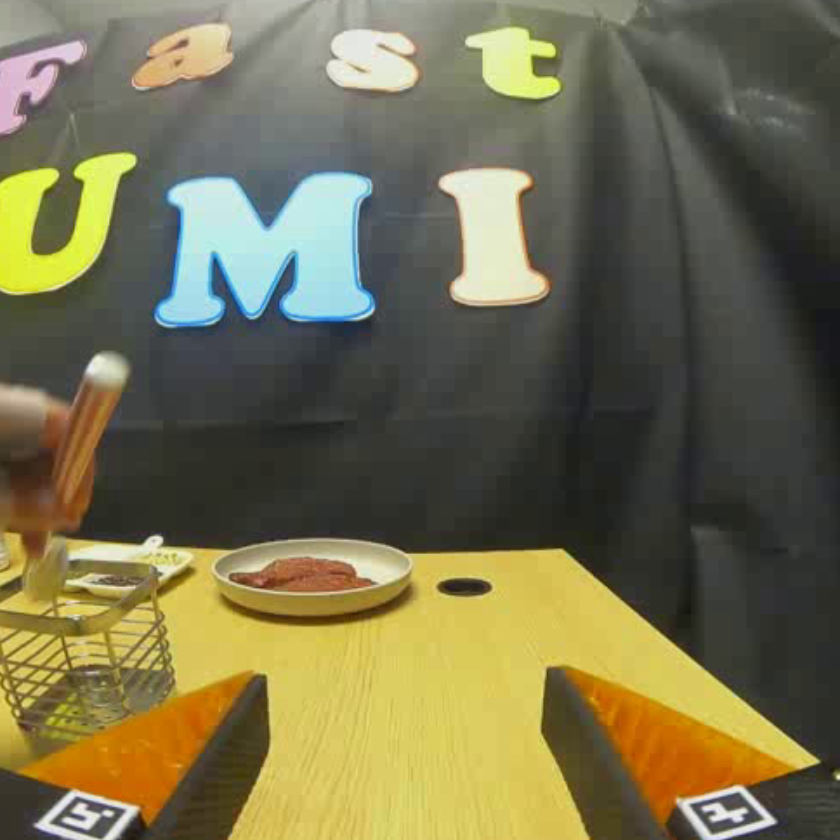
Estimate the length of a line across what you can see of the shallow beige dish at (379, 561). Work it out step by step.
Real size ≈ 20.0 cm
Edge pixels: (216, 577), (410, 577)
Apparent size = 410 − 216 = 194 px
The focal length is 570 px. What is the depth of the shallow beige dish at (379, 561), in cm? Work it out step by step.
Depth = focal length × real size / apparent size = 570 × 20.0 / 194 = 58.8 cm
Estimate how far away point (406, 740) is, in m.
0.28
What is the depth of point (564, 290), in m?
0.88
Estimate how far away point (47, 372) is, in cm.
80.4
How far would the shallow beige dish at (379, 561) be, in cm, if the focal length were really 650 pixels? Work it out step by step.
Depth = focal length × real size / apparent size = 650 × 20.0 / 194 = 67.0 cm
